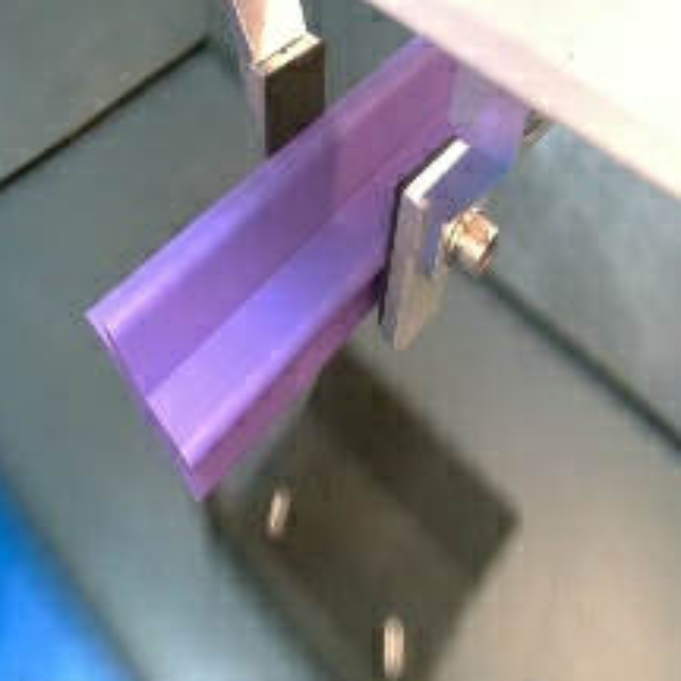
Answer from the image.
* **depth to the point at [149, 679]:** 0.228 meters
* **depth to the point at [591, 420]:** 0.320 meters
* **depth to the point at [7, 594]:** 0.190 meters
